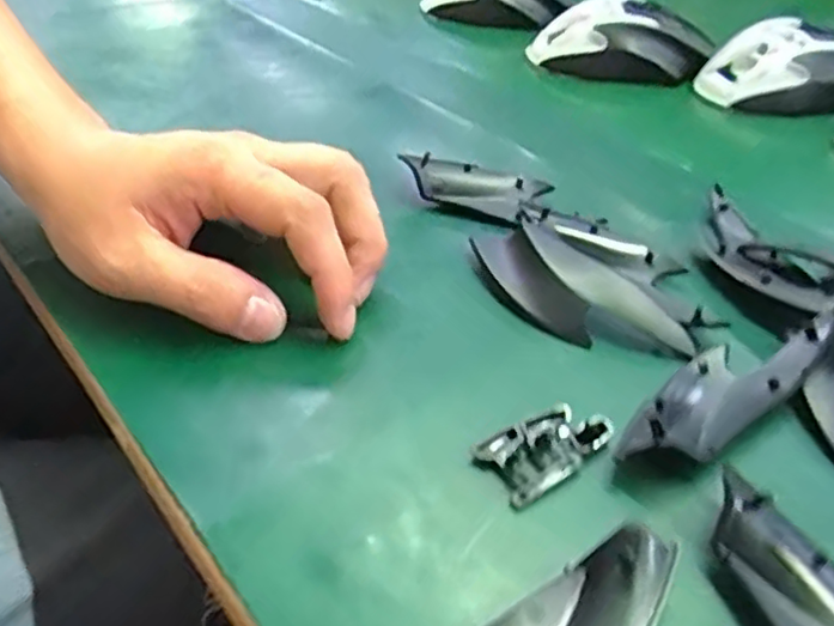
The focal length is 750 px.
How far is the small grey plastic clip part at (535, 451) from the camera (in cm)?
24.9
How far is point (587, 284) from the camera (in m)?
0.291
